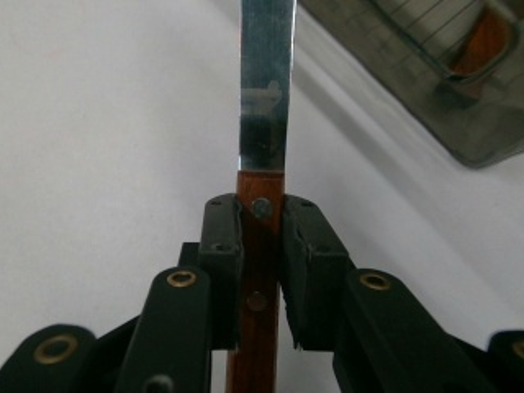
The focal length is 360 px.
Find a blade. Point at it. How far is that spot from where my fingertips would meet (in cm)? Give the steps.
Where the fingertips would meet: pixel (250, 217), depth ≈ 11.2 cm
Blade: pixel (269, 45), depth ≈ 8.3 cm
Ahead = object depth - fingertip depth = 8.3 - 11.2 = -2.9 cm
Right of the fingertips ≈ 0.2 cm
Down from the fingertips ≈ -4.2 cm
Total distance = sqrt(ahead^2 + right^2 + down^2) = sqrt((-2.9)^2 + 0.2^2 + (-4.2)^2) = 5.1 cm
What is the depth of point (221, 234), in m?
0.078
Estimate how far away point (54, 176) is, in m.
0.162
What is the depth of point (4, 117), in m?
0.169
